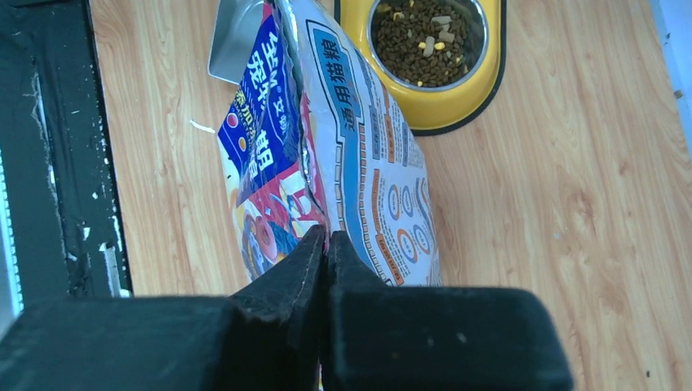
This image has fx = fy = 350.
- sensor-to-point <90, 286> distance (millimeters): 403
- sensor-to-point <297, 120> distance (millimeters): 161
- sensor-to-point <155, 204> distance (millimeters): 414
